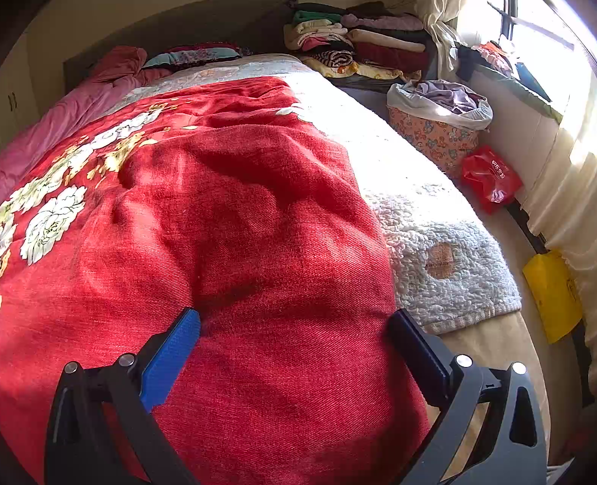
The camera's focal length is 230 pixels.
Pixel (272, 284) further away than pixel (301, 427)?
Yes.

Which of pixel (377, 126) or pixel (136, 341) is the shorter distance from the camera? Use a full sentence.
Measured from the camera, the closer of pixel (377, 126) and pixel (136, 341) is pixel (136, 341).

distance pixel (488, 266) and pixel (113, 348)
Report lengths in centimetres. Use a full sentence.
The distance of pixel (488, 266) from pixel (113, 348) is about 21.1 cm.

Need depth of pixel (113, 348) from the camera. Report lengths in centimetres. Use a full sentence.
Judging by eye, pixel (113, 348) is 7.1 cm from the camera.

